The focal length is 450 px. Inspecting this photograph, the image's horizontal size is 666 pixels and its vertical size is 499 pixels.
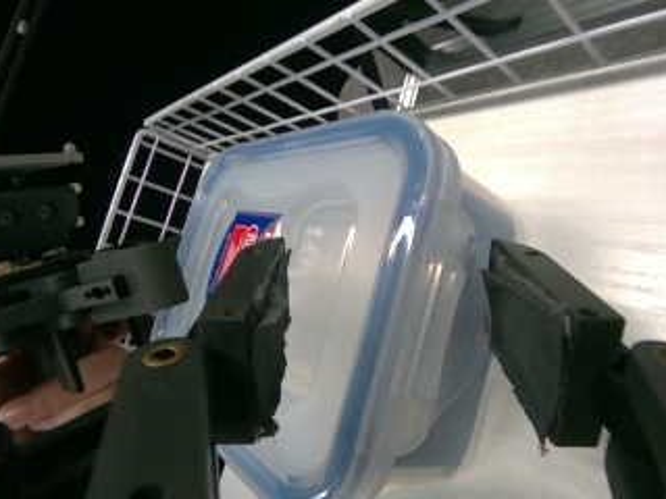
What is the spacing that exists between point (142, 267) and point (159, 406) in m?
0.11

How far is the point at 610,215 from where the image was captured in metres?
0.17

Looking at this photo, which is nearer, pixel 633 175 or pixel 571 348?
pixel 571 348

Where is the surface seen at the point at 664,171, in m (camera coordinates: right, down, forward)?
(0.123, -0.029, 0.162)

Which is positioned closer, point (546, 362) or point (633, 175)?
point (546, 362)

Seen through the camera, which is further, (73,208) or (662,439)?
(73,208)

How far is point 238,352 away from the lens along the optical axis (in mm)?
69

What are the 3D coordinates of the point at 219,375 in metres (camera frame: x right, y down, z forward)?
(-0.017, 0.019, 0.069)

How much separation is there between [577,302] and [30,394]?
0.23 m

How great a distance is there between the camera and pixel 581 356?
0.07 m

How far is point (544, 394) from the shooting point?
74mm

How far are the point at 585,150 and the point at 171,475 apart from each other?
198mm

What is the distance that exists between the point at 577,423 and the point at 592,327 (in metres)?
0.02

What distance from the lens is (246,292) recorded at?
7.7 centimetres

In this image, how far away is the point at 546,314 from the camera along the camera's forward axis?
0.07 meters

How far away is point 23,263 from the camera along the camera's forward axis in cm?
21.2

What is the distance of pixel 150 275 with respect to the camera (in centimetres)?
15.5

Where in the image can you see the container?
(346, 271)
